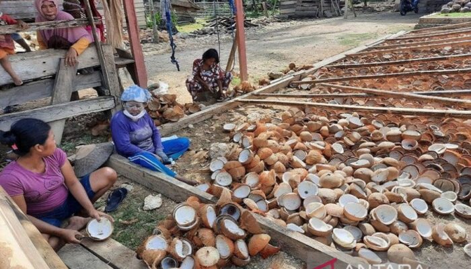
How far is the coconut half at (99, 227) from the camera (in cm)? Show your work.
Opposite edges: (85, 229), (113, 229)
Physical size ≈ 20.6 cm
Apparent size = 113 - 85 = 28 px
Focal length ≈ 340 px
Distance = focal length · physical size / apparent size = 340 · 20.6 / 28 = 250.1 cm
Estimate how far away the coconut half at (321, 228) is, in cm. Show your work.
Opposite edges: (307, 227), (332, 227)
Physical size ≈ 17.8 cm
Apparent size = 332 - 307 = 25 px
Distance = focal length · physical size / apparent size = 340 · 17.8 / 25 = 242.1 cm
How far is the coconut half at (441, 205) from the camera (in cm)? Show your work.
Opposite edges: (432, 205), (454, 205)
Physical size ≈ 17.0 cm
Apparent size = 454 - 432 = 22 px
Distance = focal length · physical size / apparent size = 340 · 17.0 / 22 = 262.7 cm
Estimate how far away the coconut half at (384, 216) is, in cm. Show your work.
Opposite edges: (372, 214), (397, 214)
Physical size ≈ 18.6 cm
Apparent size = 397 - 372 = 25 px
Distance = focal length · physical size / apparent size = 340 · 18.6 / 25 = 253.0 cm
